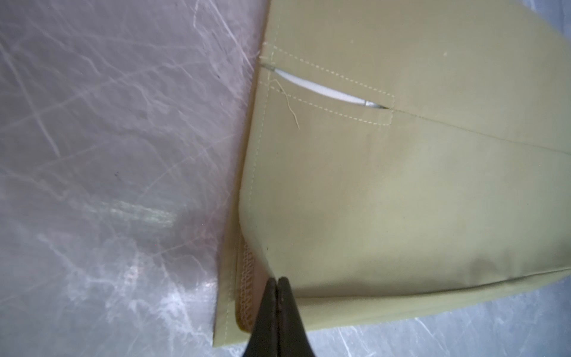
(1) From the camera's point of view, which is nearer: pixel <62, 191> or pixel <415, 255>?
a) pixel <415, 255>
b) pixel <62, 191>
Solution: b)
(2) Given 20 centimeters, is pixel <371, 92> nearer the camera than that?
a) Yes
b) No
Solution: a)
(3) Looking at this photo, what's the depth of pixel <490, 346>?
a) 10.7 centimeters
b) 3.3 centimeters
c) 19.2 centimeters
d) 6.0 centimeters
Solution: c)
(4) How far from the camera would you say pixel <329, 238> is?
a) 11.9 centimeters
b) 5.9 centimeters
c) 2.9 centimeters
d) 24.1 centimeters
Solution: a)
(5) Tell me the distance from the viewpoint to pixel <213, 172>.
a) 21.3 centimeters
b) 11.1 centimeters
Solution: b)
